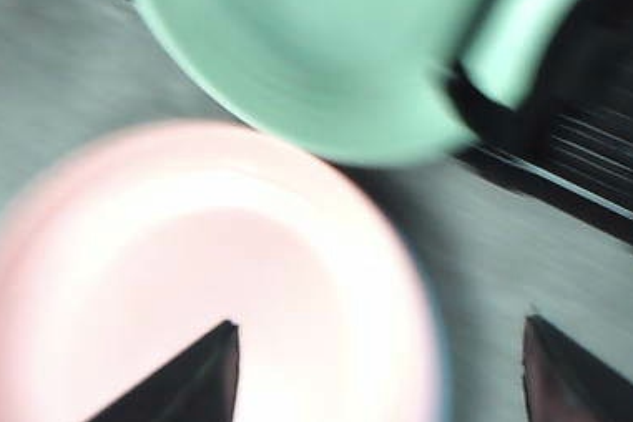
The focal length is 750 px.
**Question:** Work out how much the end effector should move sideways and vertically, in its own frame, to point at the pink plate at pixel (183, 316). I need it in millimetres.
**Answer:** Move the gripper 84 mm to the left and 107 mm down.

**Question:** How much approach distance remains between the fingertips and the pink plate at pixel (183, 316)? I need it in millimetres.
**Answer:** The pink plate at pixel (183, 316): 175 mm.

